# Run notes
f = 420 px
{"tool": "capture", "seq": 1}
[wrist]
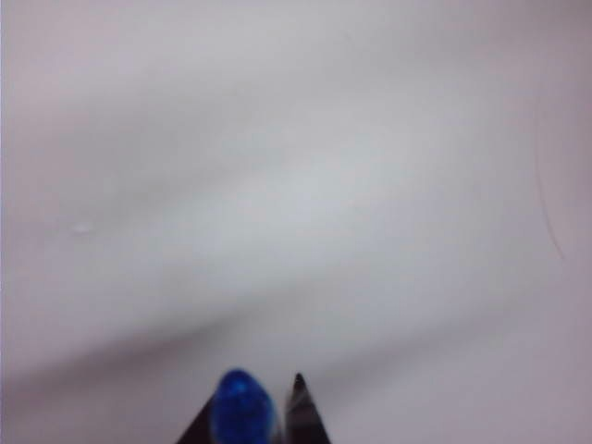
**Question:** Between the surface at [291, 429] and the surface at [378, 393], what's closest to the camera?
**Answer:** surface at [291, 429]

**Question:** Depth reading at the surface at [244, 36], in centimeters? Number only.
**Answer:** 14.0

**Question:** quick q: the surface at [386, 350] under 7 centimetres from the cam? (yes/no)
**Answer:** no

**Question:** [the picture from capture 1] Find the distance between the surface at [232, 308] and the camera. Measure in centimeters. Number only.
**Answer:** 15.0

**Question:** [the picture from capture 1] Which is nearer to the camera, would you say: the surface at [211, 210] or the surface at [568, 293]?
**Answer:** surface at [211, 210]

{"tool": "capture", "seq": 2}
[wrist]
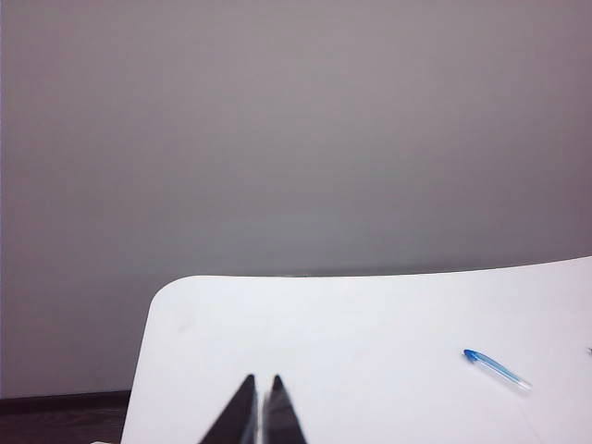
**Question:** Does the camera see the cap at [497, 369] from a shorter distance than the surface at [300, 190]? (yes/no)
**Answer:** yes

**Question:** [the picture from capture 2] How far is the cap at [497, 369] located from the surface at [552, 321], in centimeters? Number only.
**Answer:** 11.4

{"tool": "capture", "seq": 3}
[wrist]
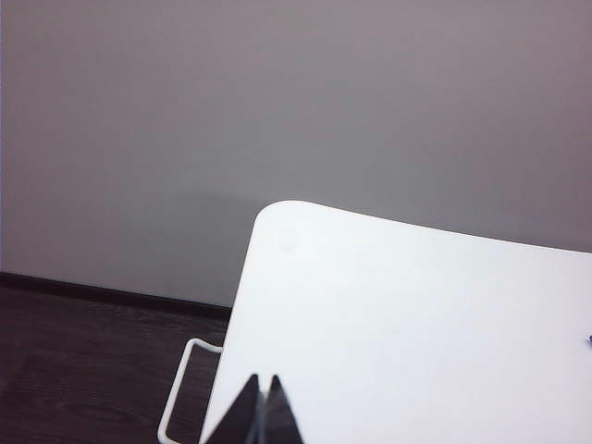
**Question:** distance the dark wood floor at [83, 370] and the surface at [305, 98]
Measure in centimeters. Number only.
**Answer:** 85.5

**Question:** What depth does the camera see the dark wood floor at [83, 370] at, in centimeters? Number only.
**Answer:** 104.4

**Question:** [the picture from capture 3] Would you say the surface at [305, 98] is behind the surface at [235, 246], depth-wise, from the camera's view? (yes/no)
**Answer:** no

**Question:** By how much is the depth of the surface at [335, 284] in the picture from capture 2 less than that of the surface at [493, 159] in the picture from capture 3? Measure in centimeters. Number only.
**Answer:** 27.6

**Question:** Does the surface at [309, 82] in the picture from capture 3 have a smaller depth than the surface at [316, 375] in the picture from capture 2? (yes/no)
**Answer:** no

